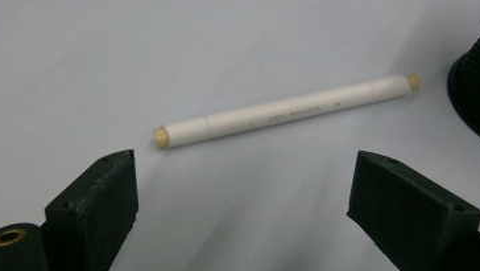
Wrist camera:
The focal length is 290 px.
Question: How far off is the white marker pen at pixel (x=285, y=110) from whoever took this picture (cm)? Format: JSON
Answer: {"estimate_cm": 15.3}

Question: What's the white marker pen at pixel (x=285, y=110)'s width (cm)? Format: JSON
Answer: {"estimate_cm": 1.2}

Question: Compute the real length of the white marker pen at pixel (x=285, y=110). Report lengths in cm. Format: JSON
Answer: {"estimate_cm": 14.8}

